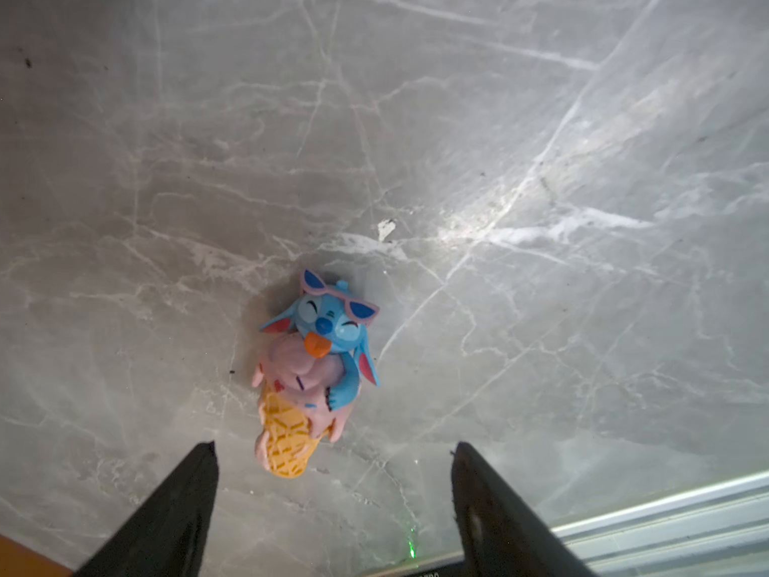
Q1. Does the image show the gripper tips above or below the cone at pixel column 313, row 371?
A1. below

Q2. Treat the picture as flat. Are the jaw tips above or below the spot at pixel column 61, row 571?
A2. above

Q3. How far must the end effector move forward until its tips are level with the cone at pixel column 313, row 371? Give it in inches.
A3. 1.0 inches

